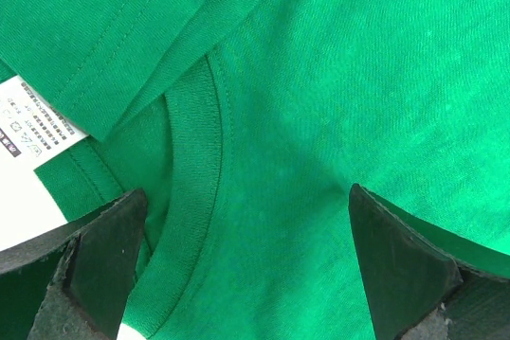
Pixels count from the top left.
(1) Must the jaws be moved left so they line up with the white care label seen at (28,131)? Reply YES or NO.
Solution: YES
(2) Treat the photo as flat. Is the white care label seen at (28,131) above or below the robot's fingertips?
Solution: Above
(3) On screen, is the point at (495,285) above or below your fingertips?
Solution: Below
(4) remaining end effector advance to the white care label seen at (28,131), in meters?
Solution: About 0.015 m
